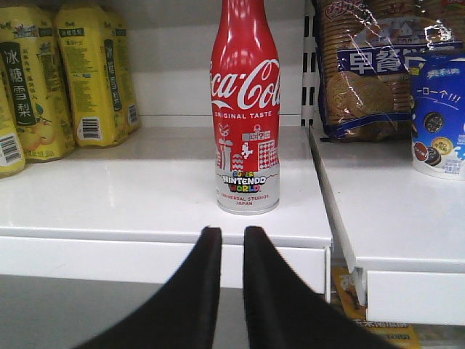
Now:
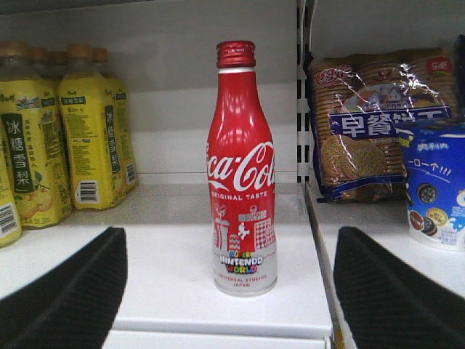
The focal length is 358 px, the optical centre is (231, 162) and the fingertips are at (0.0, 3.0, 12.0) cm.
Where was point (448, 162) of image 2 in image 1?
[458, 88]
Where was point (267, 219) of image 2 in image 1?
[271, 140]
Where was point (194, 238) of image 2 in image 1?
[197, 170]
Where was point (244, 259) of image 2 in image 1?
[247, 178]
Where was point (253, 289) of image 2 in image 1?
[255, 207]
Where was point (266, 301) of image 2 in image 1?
[268, 218]
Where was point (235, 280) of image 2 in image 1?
[238, 198]
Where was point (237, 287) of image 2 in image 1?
[239, 206]
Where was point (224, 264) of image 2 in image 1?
[227, 183]
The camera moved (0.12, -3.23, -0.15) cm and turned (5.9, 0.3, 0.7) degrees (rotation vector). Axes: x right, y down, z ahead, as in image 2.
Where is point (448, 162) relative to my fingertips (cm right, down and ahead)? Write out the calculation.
Match in image 1: (458, 88)
Lens distortion: small
Corrected for the turn = (458, 88) rotated by (-5.9, -0.3, -0.7) degrees = (451, 123)
Parallax in y = 123 - 162 = -39 px
Pixels from centre = 123 - 162 = -39 px
Depth = (focal length * move down - pixels from centre * move ahead) / parallax = (358 * (-3.23) - (-39) * (-0.15)) / (-39) = (-1156.34 - 5.85) / (-39) = -1162.19 / (-39) = 29.8 cm
Right of the camera: about 17.9 cm
Down from the camera: about 0.0 cm
From the fingertips = (right, down, depth) - fingertips = (17.9, 0.0, 29.8) - (0.0, 3.0, 12.0) = (17.9, -3.0, 17.8) cm
Between the fingers? no
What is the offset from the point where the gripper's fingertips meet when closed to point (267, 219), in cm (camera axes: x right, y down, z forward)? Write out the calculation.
Match in image 1: (271, 140)
Lens distortion: small
Corrected for the turn = (271, 140) rotated by (-5.9, -0.3, -0.7) degrees = (269, 176)
Parallax in y = 176 - 219 = -43 px
Pixels from centre = 176 - 162 = 14 px
Depth = (focal length * move down - pixels from centre * move ahead) / parallax = (358 * (-3.23) - 14 * (-0.15)) / (-43) = (-1156.34 - (-2.1)) / (-43) = -1154.24 / (-43) = 26.8 cm
Right of the camera = (x - centre x) * depth / focal length = (267 - 231) * 26.8 / 358 = 2.7 cm
Down from the camera = (y - centre y) * depth / focal length = (219 - 162) * 26.8 / 358 = 4.3 cm
From the fingertips = (right, down, depth) - fingertips = (2.7, 4.3, 26.8) - (0.0, 3.0, 12.0) = (2.7, 1.3, 14.8) cm
Between the fingers? no
